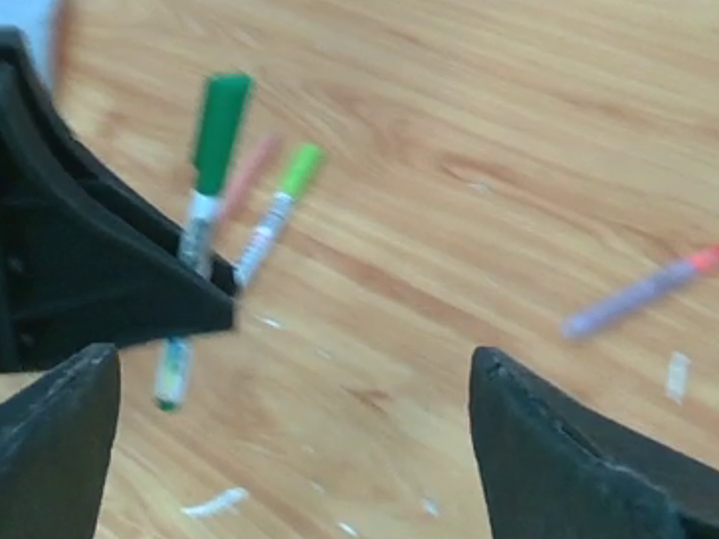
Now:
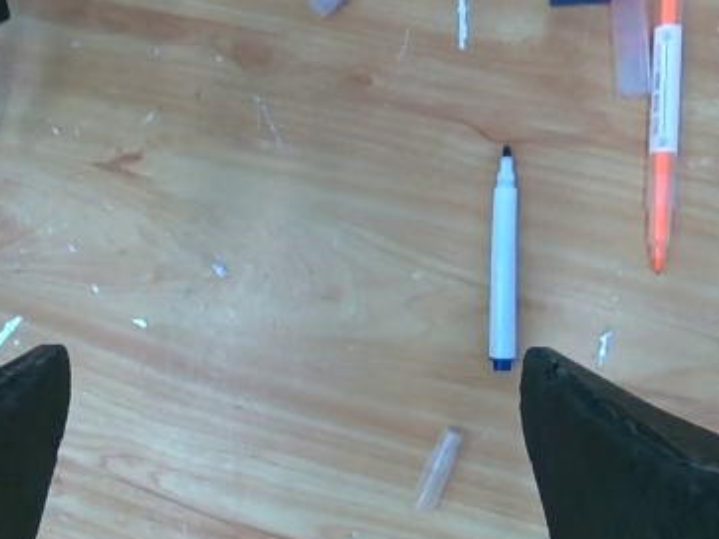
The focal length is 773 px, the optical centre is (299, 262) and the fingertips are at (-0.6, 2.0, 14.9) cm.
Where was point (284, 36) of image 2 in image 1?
[531, 346]
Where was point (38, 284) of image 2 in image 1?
[269, 469]
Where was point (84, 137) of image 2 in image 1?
[345, 367]
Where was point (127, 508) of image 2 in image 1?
out of view
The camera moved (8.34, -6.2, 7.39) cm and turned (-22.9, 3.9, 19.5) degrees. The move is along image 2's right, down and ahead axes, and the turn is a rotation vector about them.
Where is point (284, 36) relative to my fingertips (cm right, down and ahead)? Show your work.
Match in image 1: (531, 346)
Lens distortion: small
Without the rotation = (531, 346) rotated by (22.9, -3.9, -19.5) degrees = (448, -41)
Shift in x = 448 - 284 = 164 px
Pixels from centre = 448 - 299 = 149 px
Depth = (focal length * move right - pixels from centre * move ahead) / shift = (773 * 8.34 - 149 * 7.39) / 164 = (6446.82 - 1101.11) / 164 = 5345.71 / 164 = 32.6 cm
Right of the camera = (x - centre x) * depth / focal length = (284 - 299) * 32.6 / 773 = -0.6 cm
Down from the camera = (y - centre y) * depth / focal length = (36 - 262) * 32.6 / 773 = -9.5 cm
From the fingertips = (right, down, depth) - fingertips = (-0.6, -9.5, 32.6) - (-0.6, 2.0, 14.9) = (0.0, -11.5, 17.7) cm
Between the fingers? no
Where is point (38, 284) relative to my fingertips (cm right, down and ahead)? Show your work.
Match in image 1: (269, 469)
Lens distortion: small
Without the rotation = (269, 469) rotated by (22.9, -3.9, -19.5) degrees = (235, 168)
Shift in x = 235 - 38 = 197 px
Pixels from centre = 235 - 299 = -64 px
Depth = (focal length * move right - pixels from centre * move ahead) / shift = (773 * 8.34 - (-64) * 7.39) / 197 = (6446.82 - (-472.96)) / 197 = 6919.78 / 197 = 35.1 cm
Right of the camera = (x - centre x) * depth / focal length = (38 - 299) * 35.1 / 773 = -11.9 cm
Down from the camera = (y - centre y) * depth / focal length = (284 - 262) * 35.1 / 773 = 1.0 cm
From the fingertips = (right, down, depth) - fingertips = (-11.9, 1.0, 35.1) - (-0.6, 2.0, 14.9) = (-11.3, -1.0, 20.2) cm
Between the fingers? no
